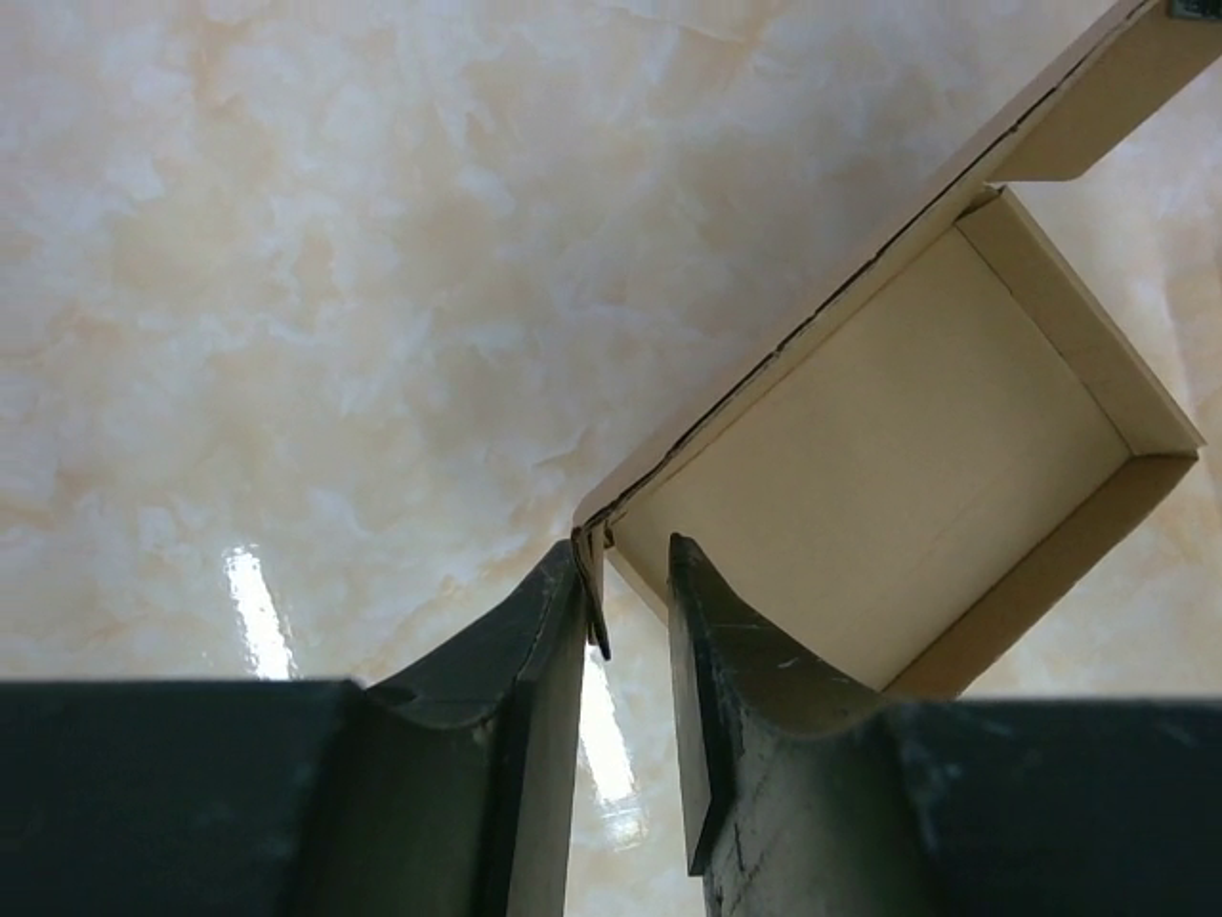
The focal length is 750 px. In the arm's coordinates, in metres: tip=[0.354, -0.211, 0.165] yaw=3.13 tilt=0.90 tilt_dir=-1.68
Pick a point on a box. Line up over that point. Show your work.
Box: at (936, 447)
Spot straight below the gripper: (585, 518)
Gap right in the image ≈ 0.146 m
Gap up in the image ≈ 0.027 m
Image right, in the arm's axes = (cos(yaw), sin(yaw)) = (cos(3.13), sin(3.13)) = (-1.000, 0.012)
Image up, in the arm's axes = (-sin(yaw), cos(yaw)) = (-0.012, -1.000)
Move = gap right * image right + gap up * image up = 0.146 * (-1.000, 0.012) + 0.027 * (-0.012, -1.000) = (-0.146, -0.025) m
Goal = tip + move = (0.354, -0.211) + (-0.146, -0.025) = (0.208, -0.236) m
Distance to move = sqrt((-0.146)^2 + (-0.025)^2) = 0.148 m
Already lined up (within 0.02 m)? 0.148 >= 0.02, so no
